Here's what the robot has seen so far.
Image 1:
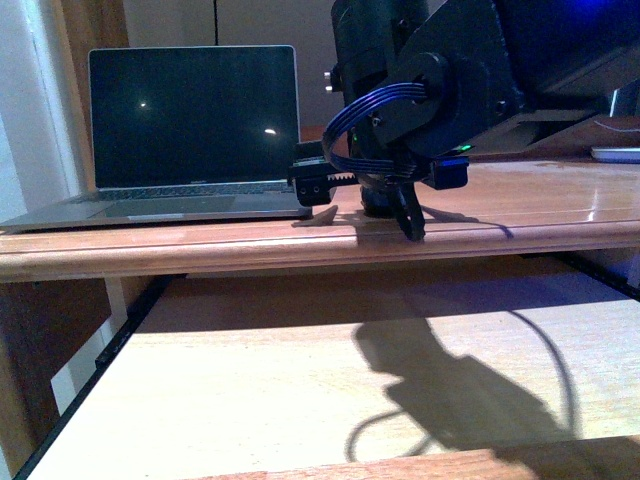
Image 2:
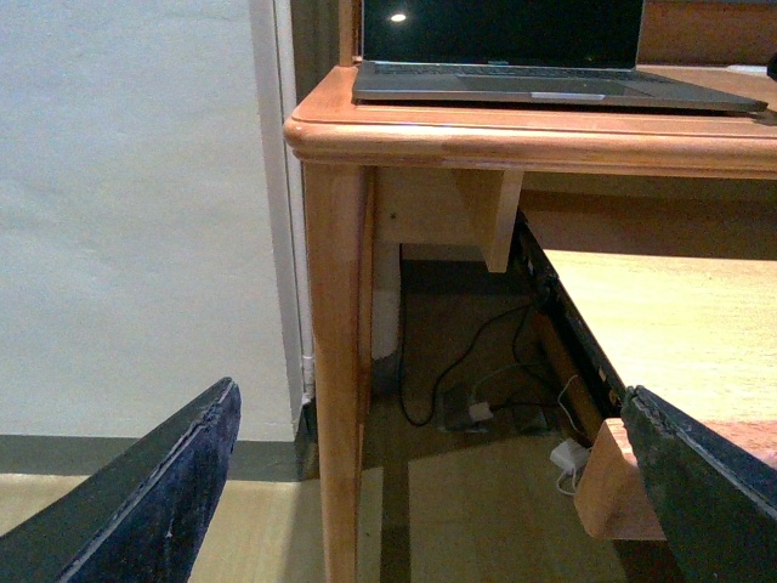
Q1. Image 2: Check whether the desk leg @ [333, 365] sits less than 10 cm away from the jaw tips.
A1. no

